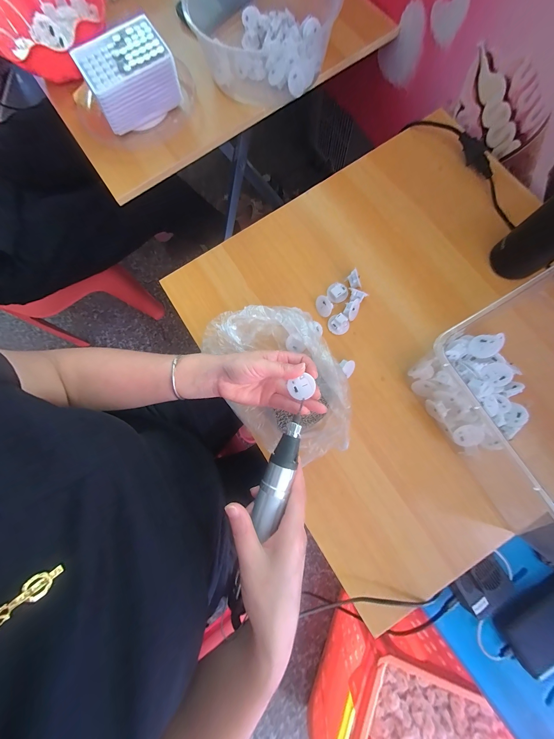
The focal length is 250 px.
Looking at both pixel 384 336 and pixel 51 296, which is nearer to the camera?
pixel 384 336

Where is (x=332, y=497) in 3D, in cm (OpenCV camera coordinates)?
(7.7, 17.7, 35.1)

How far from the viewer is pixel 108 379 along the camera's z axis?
0.299 meters

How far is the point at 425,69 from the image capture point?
1.658ft

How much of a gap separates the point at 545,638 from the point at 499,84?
912mm

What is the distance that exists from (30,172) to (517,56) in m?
0.988

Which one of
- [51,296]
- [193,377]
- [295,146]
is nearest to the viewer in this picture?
[193,377]

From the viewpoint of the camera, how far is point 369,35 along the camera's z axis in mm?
490

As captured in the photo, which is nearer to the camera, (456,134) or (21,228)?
(456,134)

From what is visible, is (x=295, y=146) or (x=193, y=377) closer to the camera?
(x=193, y=377)

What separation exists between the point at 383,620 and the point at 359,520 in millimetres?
126

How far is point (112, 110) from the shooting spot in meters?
0.408

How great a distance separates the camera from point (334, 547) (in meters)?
0.347

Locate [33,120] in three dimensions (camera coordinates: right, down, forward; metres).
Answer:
(-0.565, -0.577, 0.585)

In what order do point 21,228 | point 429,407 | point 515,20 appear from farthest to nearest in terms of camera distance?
point 21,228, point 515,20, point 429,407

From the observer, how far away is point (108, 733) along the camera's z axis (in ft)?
0.476

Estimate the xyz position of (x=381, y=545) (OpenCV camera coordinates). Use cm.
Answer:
(14.1, 23.6, 33.8)

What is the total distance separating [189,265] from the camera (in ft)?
1.413

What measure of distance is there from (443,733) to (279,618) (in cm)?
113.5

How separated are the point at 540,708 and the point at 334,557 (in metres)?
0.447

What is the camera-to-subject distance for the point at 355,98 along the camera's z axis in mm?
895

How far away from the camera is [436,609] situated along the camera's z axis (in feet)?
1.292

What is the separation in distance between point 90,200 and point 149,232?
0.127 metres
